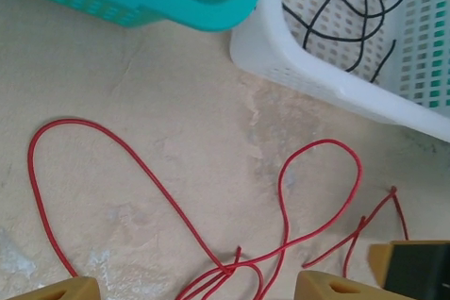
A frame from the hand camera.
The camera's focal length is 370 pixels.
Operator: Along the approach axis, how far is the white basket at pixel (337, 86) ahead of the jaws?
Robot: The white basket at pixel (337, 86) lies ahead of the gripper tips, along the gripper axis, by 5.6 inches.
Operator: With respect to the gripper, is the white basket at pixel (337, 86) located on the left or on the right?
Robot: To bring the tool in line with the white basket at pixel (337, 86), nudge it right.
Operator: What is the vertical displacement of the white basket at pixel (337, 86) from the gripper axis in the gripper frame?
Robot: Measured in the wrist cam image, the white basket at pixel (337, 86)'s vertical distance from the end effector's aim line is 0.5 inches up.
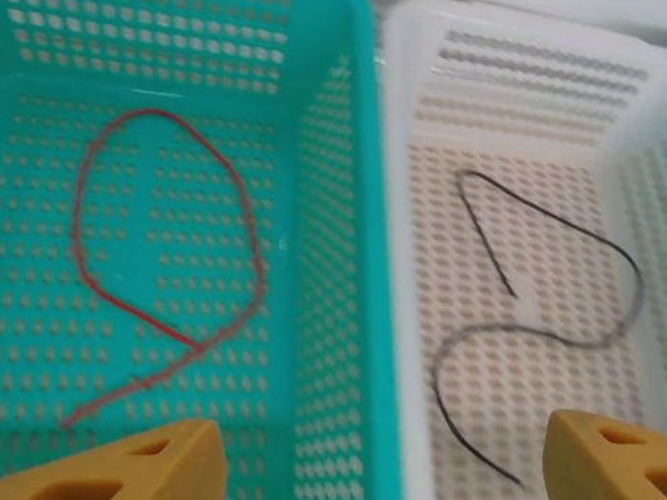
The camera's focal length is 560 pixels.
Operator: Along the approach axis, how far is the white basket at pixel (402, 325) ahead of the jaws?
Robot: The white basket at pixel (402, 325) lies ahead of the gripper tips, along the gripper axis, by 5.8 inches.
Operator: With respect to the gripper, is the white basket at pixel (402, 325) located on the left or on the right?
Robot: To bring the tool in line with the white basket at pixel (402, 325), nudge it right.
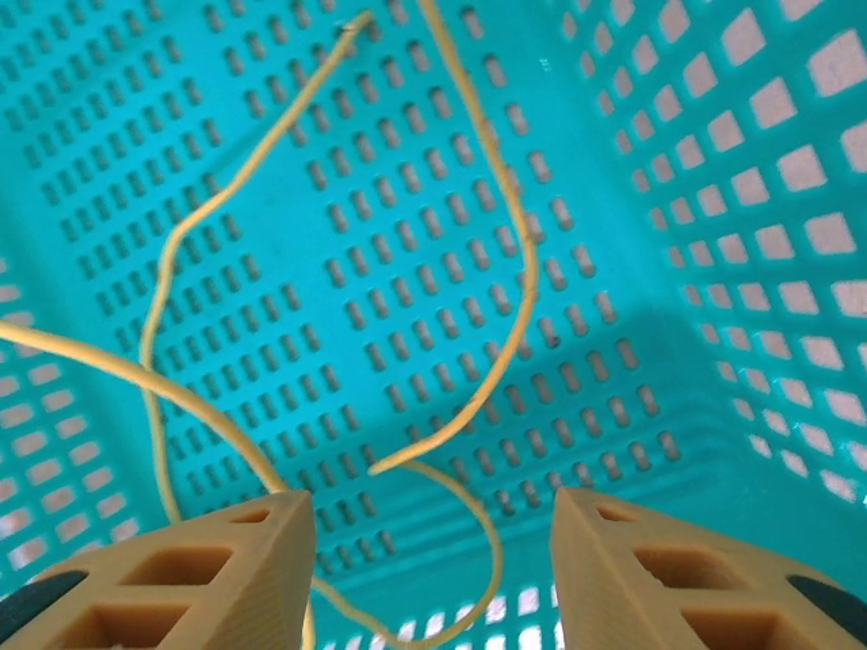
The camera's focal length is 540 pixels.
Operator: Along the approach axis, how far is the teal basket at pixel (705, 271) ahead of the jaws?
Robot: The teal basket at pixel (705, 271) lies ahead of the gripper tips, along the gripper axis, by 1.9 inches.
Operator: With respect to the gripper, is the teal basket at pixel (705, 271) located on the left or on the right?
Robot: To bring the tool in line with the teal basket at pixel (705, 271), nudge it right.
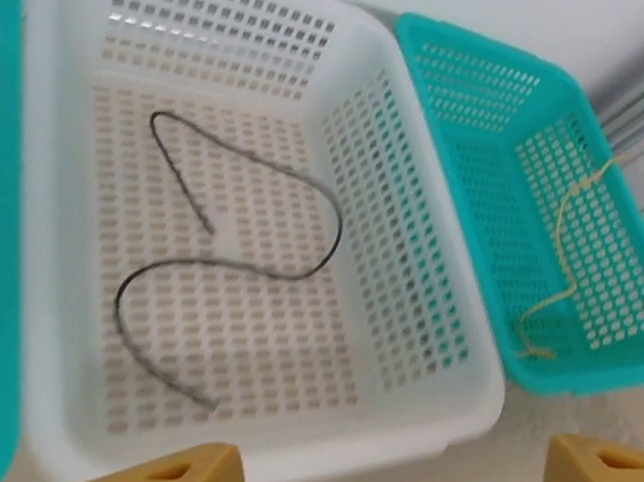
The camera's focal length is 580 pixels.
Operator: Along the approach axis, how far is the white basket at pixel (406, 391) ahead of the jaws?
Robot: The white basket lies ahead of the gripper tips, along the gripper axis, by 10.0 inches.
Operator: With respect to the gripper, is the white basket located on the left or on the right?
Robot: To bring the tool in line with the white basket, nudge it right.
